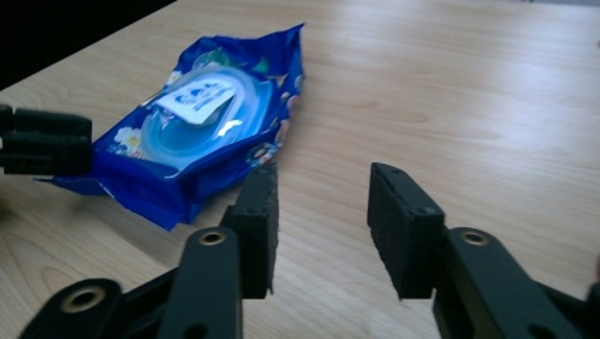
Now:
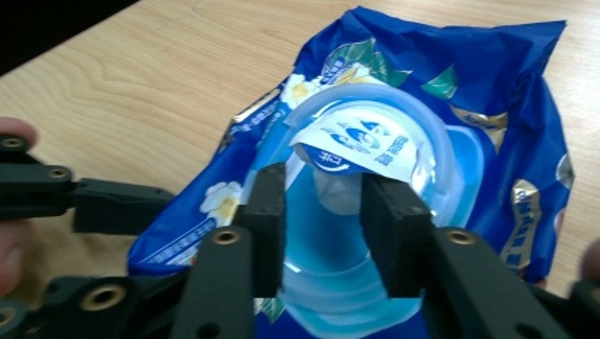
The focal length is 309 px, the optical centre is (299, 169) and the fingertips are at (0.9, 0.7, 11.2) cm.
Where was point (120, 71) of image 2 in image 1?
[82, 90]
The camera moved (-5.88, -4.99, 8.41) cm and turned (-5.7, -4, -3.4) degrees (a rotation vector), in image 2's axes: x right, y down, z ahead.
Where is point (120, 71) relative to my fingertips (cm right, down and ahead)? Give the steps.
Match in image 1: (82, 90)
Lens distortion: small
Corrected for the turn = (82, 90) rotated by (5.7, 4, 3.4) degrees = (112, 49)
Disparity in y = 49 - 71 = -22 px
Pixels from centre = 49 - 169 = -120 px
Depth = (focal length · move down - pixels from centre · move ahead) / disparity = (309 · (-4.99) - (-120) · 8.41) / (-22) = (-1541.91 - (-1009.2)) / (-22) = -532.71 / (-22) = 24.2 cm
Right of the camera ≈ -14.2 cm
Down from the camera ≈ -7.7 cm
From the fingertips = (right, down, depth) - fingertips = (-14.2, -7.7, 24.2) - (0.9, 0.7, 11.2) = (-15.1, -8.4, 13.0) cm
Would the fingertips close on that exact spot? no
